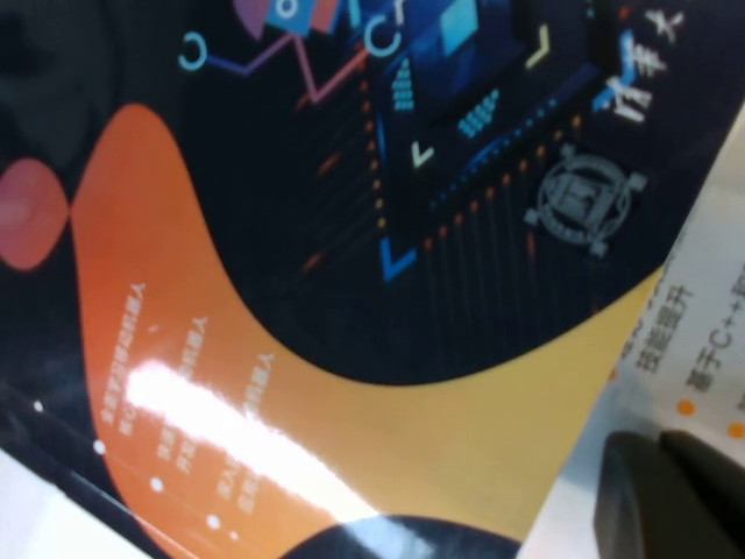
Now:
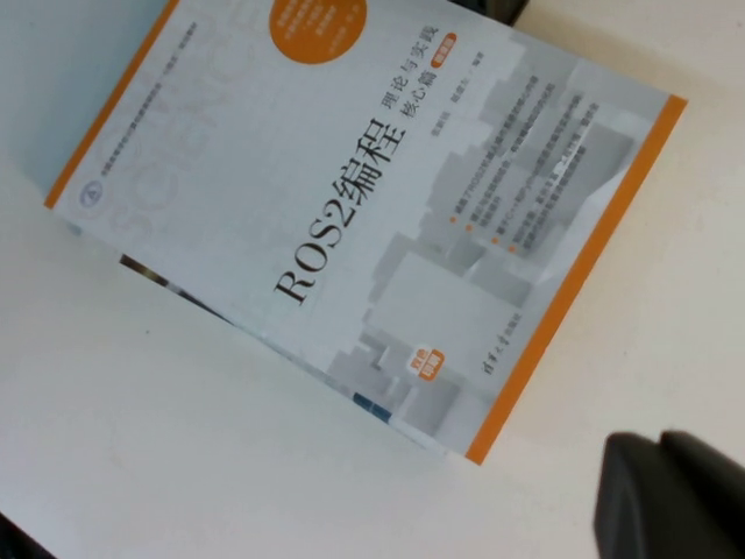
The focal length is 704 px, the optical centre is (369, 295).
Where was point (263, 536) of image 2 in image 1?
out of view
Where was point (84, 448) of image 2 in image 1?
out of view
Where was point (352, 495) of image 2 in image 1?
out of view
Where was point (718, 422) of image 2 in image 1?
out of view
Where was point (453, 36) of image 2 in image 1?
out of view
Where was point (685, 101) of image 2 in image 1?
out of view
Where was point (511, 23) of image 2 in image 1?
out of view
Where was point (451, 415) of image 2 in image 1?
out of view
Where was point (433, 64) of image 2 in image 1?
out of view
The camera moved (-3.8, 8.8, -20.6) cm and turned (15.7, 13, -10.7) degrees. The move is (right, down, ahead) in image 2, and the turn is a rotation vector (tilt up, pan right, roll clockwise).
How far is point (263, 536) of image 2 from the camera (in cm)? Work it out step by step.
Same point in image 1: out of view, so can't triangulate
Depth by eye ≈ 37.4 cm
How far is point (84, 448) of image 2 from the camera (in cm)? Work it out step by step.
Same point in image 1: out of view, so can't triangulate
Depth by eye ≈ 39.9 cm
